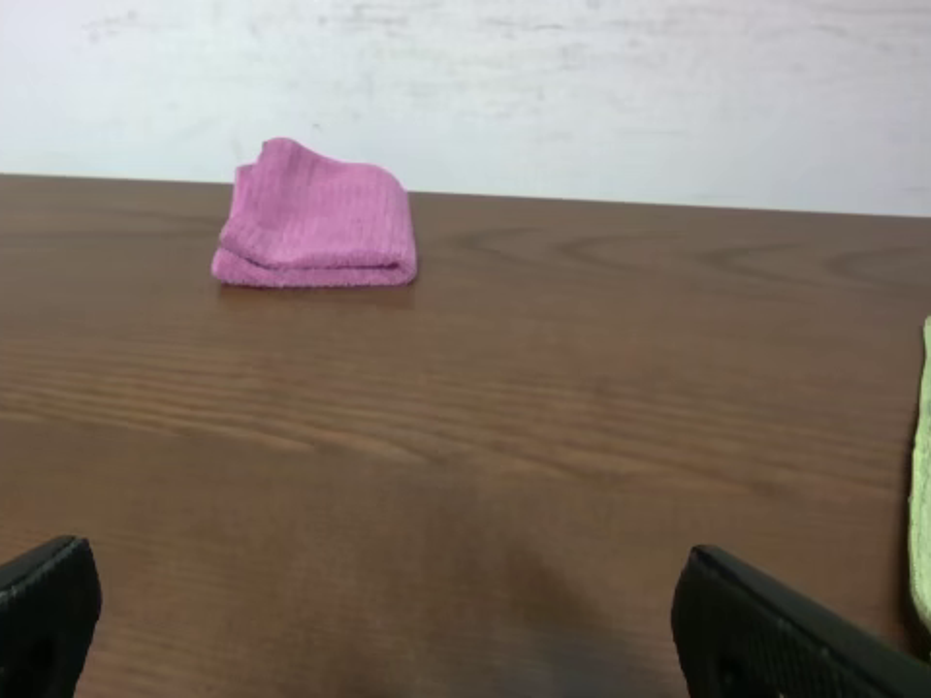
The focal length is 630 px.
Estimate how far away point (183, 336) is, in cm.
42.5
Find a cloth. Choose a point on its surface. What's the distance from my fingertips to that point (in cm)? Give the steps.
Where the fingertips would meet: at (374, 572), depth ≈ 9.5 cm
Cloth: at (319, 225), depth ≈ 48.6 cm
Forward = object depth - fingertip depth = 48.6 - 9.5 = 39.1 cm
Right of the fingertips ≈ -4.6 cm
Down from the fingertips ≈ -12.9 cm
Total distance = √(forward² + right² + down²) = √(39.1² + (-4.6)² + (-12.9)²) = 41.4 cm
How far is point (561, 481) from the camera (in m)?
0.32
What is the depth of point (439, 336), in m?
0.42
